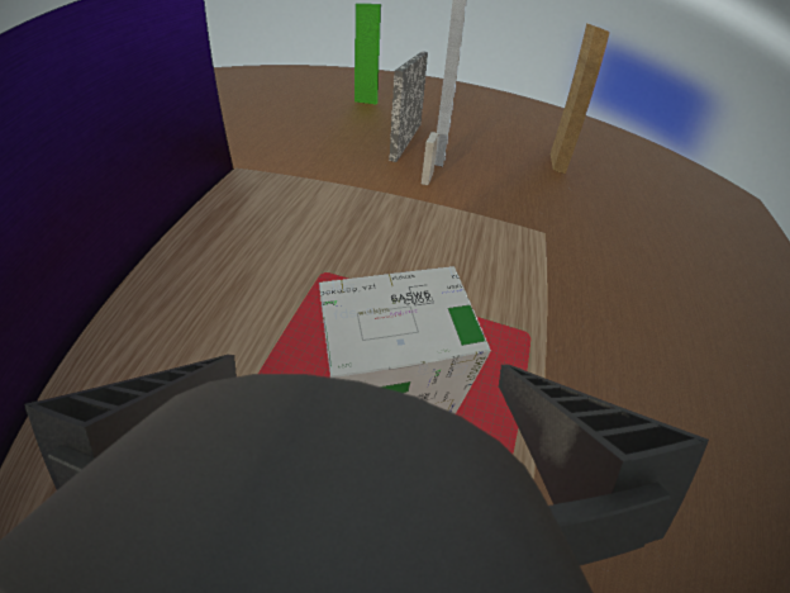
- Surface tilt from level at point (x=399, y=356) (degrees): 0 degrees
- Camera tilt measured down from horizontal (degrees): 50 degrees
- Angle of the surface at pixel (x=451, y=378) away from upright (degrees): 0 degrees
